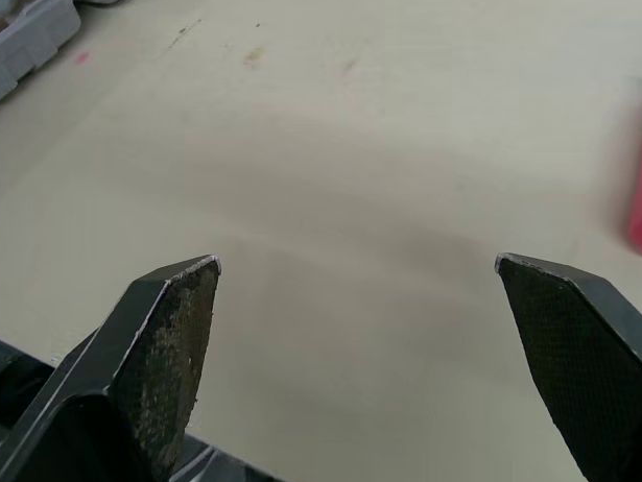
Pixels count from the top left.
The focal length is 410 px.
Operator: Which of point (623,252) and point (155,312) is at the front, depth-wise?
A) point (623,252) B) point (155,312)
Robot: B
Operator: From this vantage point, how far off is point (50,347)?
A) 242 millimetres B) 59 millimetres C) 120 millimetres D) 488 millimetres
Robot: C
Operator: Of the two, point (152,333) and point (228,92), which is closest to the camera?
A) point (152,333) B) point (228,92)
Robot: A
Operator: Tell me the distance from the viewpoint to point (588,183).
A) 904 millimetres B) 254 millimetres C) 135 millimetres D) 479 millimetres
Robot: C
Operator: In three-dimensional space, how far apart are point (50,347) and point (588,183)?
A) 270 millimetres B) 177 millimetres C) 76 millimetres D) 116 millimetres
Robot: B
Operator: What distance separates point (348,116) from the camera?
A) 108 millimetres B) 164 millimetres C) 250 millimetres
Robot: B
